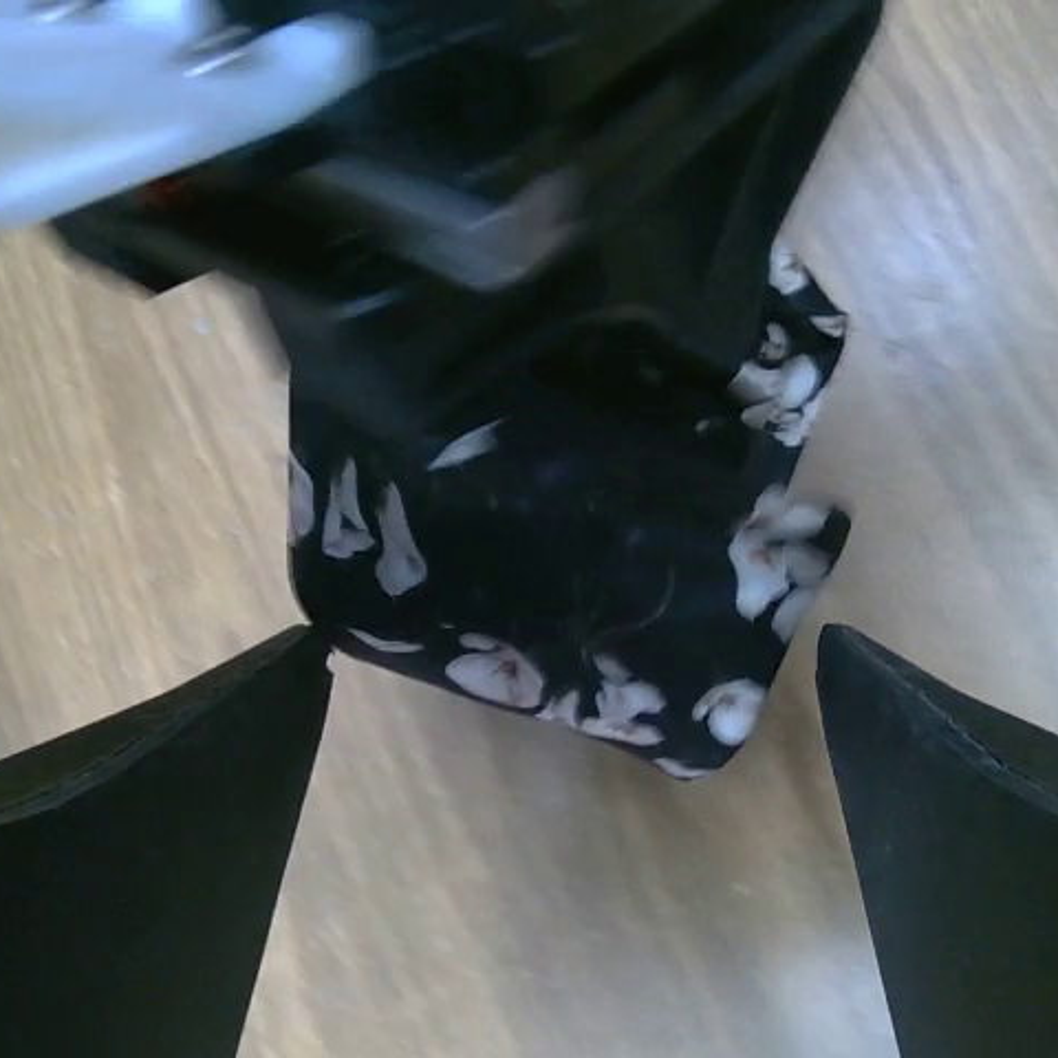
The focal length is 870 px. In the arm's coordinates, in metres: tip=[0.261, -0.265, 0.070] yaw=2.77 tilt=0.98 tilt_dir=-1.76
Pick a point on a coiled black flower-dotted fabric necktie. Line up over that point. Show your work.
Coiled black flower-dotted fabric necktie: pixel (596, 563)
Going straight down, the gripper lands at: (572, 648)
Error right in the picture ~ 0.010 m
Error up in the picture ~ 0.013 m
Picture right, in the arm's axes = (cos(yaw), sin(yaw)) = (cos(2.77), sin(2.77)) = (-0.932, 0.363)
Picture up, in the arm's axes = (-sin(yaw), cos(yaw)) = (-0.363, -0.932)
Move = error right * picture right + error up * picture up = 0.010 * (-0.932, 0.363) + 0.013 * (-0.363, -0.932) = (-0.014, -0.008) m
Target = tip + move = (0.261, -0.265) + (-0.014, -0.008) = (0.247, -0.273) m
Length of the move = sqrt((-0.014)**2 + (-0.008)**2) = 0.016 m
Lined up already (within 0.02 m)? 0.016 < 0.02, so yes
